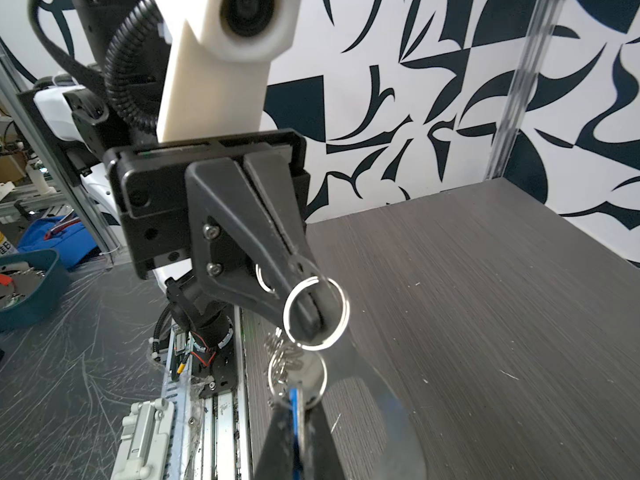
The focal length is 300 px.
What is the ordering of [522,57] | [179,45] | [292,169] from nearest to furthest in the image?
[179,45]
[292,169]
[522,57]

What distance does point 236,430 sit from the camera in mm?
400

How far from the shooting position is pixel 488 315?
516mm

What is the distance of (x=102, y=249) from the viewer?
0.656 meters

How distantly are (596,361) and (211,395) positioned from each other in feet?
1.832

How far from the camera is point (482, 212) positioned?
2.362 ft

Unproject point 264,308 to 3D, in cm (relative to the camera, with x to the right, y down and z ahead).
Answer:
(-2.5, 2.8, 12.7)

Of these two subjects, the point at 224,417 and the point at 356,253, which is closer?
the point at 224,417

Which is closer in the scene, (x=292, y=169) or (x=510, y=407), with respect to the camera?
(x=292, y=169)

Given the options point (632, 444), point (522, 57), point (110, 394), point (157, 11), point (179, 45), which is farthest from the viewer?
point (522, 57)

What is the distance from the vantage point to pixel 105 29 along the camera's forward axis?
0.146 meters

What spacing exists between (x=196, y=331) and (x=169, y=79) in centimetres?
39.4

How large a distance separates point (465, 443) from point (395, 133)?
1.959 ft

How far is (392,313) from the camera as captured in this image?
0.525 m

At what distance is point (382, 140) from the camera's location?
738mm

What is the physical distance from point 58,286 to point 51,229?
271 millimetres

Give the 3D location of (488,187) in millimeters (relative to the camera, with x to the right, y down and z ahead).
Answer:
(430, -125, 797)

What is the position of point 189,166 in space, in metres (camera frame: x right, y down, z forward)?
(-0.055, -0.029, 0.120)

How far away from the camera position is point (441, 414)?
40.5 cm

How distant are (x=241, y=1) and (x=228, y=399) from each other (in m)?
0.456

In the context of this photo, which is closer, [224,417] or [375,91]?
[224,417]

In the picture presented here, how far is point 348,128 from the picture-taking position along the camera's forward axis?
0.695 metres

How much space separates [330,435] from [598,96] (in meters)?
0.816
